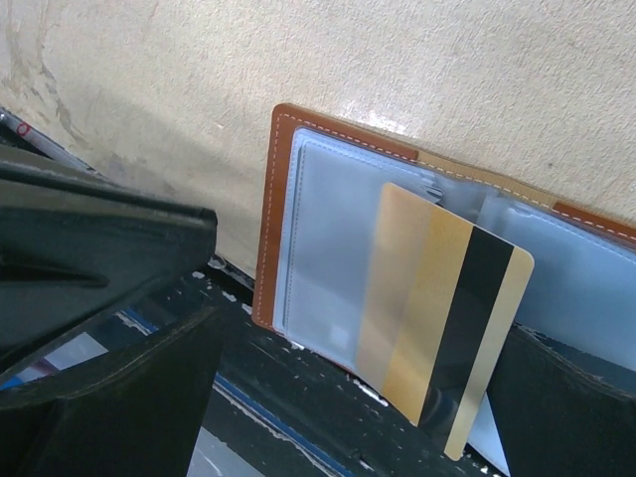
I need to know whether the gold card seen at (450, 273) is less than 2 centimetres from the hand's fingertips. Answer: No.
